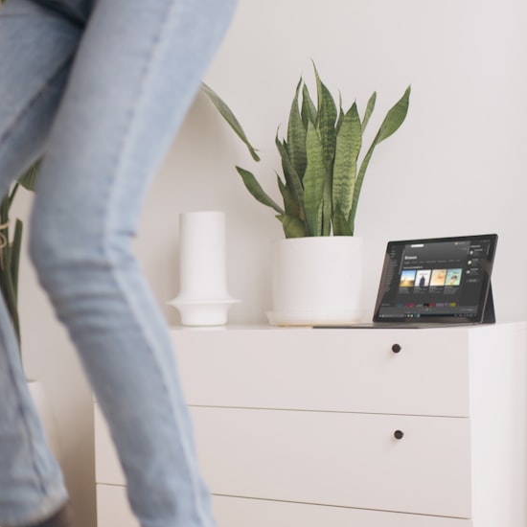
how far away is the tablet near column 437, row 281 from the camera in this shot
3.60 m.
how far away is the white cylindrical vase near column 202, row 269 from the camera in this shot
3.90 m.
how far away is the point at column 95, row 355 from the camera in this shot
1.92 m.
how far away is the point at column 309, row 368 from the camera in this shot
3.48 m.
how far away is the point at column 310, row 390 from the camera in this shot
3.48 m.
